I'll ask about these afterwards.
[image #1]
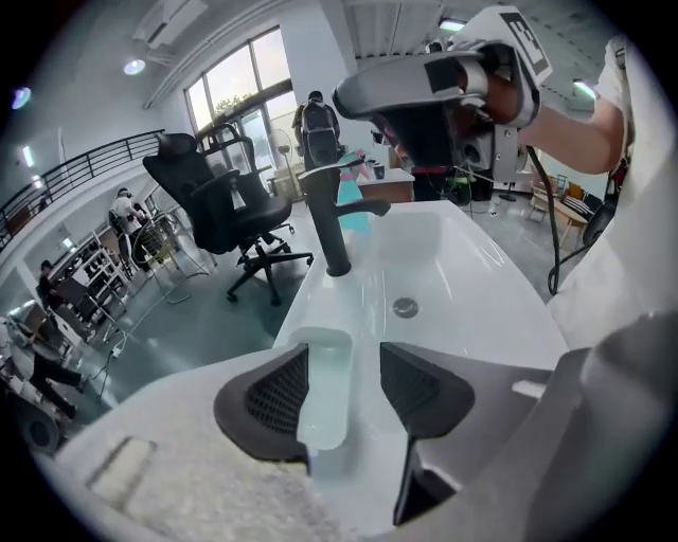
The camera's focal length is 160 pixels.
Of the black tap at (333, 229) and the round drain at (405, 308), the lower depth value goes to the black tap.
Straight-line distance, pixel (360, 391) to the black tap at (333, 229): 0.222 m.
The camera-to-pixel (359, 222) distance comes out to 0.427 m.
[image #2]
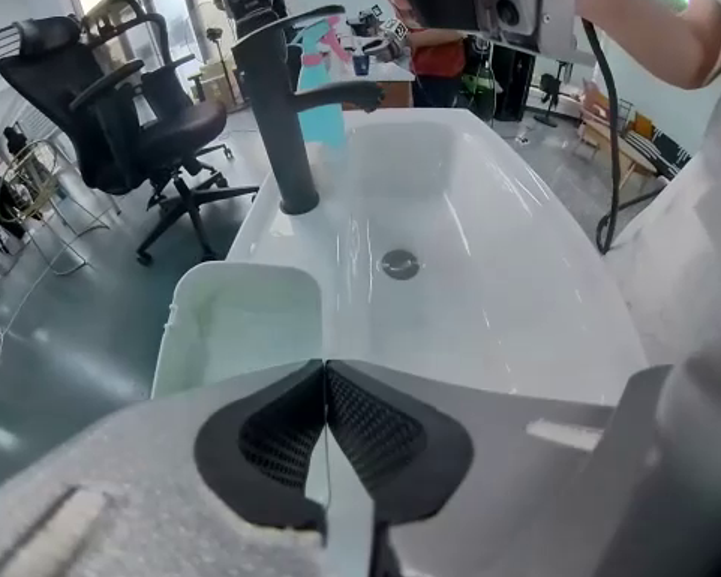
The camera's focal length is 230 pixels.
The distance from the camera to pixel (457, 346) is 0.298 m.
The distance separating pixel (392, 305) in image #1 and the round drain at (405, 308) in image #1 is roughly 0.031 m.
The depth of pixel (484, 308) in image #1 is 0.238 m.
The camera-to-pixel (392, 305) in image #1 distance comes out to 0.368 m.
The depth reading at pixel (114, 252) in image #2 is 0.825 m.
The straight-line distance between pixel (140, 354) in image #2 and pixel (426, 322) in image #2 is 0.939 m.
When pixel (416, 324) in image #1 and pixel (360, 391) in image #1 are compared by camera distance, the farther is pixel (416, 324) in image #1.
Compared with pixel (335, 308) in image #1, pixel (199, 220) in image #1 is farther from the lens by 0.392 m.
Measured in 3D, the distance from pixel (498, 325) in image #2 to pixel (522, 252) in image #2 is 0.100 m.
